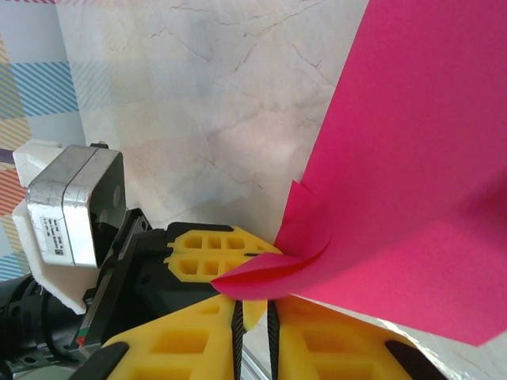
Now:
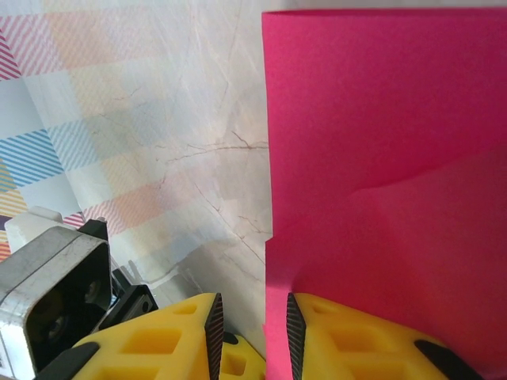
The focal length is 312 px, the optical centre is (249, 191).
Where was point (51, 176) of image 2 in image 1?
[63, 112]
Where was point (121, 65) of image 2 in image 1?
out of view
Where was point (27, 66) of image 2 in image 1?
out of view
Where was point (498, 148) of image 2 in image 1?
out of view
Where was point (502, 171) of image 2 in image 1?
out of view
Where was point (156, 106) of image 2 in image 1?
out of view
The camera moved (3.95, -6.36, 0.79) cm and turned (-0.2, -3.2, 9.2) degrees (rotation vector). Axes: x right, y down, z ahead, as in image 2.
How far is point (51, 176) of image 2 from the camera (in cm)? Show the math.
Same point in image 1: (63, 112)
Lens distortion: small
Without the rotation = (63, 112) rotated by (0.2, 3.2, -9.2) degrees = (76, 142)
Parallax in y = 142 - 176 = -34 px
Pixels from centre = 142 - 191 = -49 px
Depth = (focal length * move down - pixels from centre * move ahead) / parallax = (312 * (-6.36) - (-49) * 0.79) / (-34) = (-1984.32 - (-38.71)) / (-34) = -1945.61 / (-34) = 57.2 cm
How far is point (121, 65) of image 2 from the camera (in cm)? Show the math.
Same point in image 1: out of view, so can't triangulate
Estimated depth ≈ 13.8 cm
